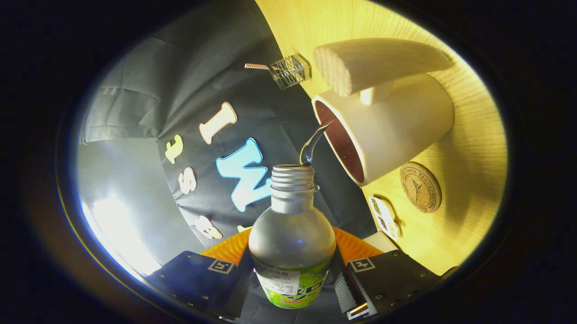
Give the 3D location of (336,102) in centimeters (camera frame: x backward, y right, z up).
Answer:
(-6.6, 2.2, 3.8)

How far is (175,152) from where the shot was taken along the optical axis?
35.04 inches

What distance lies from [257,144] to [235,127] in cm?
18.4

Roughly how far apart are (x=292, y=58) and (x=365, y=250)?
453mm

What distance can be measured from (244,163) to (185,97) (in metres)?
0.729

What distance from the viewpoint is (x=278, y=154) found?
0.676 m

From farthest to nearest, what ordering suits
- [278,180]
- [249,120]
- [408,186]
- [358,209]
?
[249,120] > [358,209] > [408,186] > [278,180]

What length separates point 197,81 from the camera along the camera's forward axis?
638 millimetres

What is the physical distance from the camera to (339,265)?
74mm

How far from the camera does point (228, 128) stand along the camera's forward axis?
741 millimetres

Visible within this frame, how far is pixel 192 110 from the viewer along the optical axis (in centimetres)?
77.1

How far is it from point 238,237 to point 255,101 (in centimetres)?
75.6

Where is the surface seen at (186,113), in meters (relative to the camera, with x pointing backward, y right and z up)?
(-0.780, -0.748, 0.440)

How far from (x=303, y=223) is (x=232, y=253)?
0.058 metres

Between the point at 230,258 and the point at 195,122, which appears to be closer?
the point at 230,258

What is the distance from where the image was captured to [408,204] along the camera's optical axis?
0.620 feet

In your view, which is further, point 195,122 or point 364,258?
point 195,122

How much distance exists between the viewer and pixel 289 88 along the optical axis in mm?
640

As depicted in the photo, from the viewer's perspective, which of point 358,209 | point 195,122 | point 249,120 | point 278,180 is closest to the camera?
point 278,180

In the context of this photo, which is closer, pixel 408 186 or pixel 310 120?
pixel 408 186

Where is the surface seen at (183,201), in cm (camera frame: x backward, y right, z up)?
(-91.6, -86.7, -31.2)

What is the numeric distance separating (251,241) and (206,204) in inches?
36.78

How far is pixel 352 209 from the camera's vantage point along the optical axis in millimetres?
611
